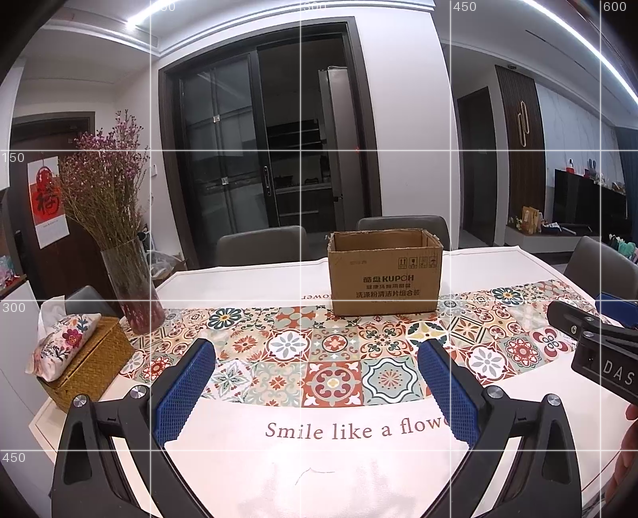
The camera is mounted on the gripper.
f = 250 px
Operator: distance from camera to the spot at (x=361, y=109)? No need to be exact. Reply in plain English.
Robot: 132 cm, roughly.
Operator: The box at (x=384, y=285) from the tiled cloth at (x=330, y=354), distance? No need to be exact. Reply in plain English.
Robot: Roughly 17 cm in a straight line.
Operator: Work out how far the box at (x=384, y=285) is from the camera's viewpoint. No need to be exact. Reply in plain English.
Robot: About 48 cm from the camera.
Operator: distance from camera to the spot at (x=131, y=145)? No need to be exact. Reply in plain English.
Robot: 43 cm.
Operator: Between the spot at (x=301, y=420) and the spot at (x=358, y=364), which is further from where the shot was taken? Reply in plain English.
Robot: The more distant is the spot at (x=358, y=364).
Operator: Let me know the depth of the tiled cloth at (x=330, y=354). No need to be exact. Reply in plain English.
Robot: That's 43 cm.
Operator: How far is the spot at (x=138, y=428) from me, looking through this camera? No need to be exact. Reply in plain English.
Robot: The depth is 5 cm.
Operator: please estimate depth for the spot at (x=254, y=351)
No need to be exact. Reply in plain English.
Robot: 45 cm, roughly.
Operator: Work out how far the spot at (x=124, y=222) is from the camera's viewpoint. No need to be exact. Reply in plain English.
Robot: It's 45 cm away.
